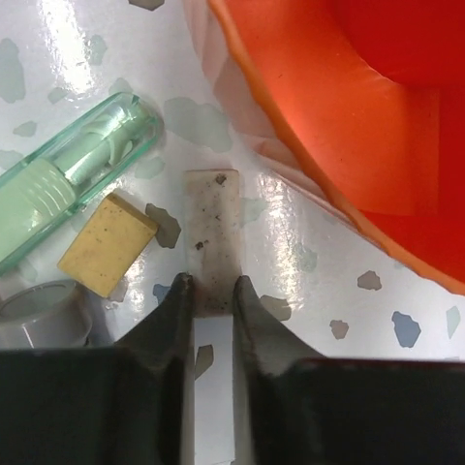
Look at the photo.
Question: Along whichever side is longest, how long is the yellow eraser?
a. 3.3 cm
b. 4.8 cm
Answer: a

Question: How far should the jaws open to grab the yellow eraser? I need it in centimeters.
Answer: 2.1 cm

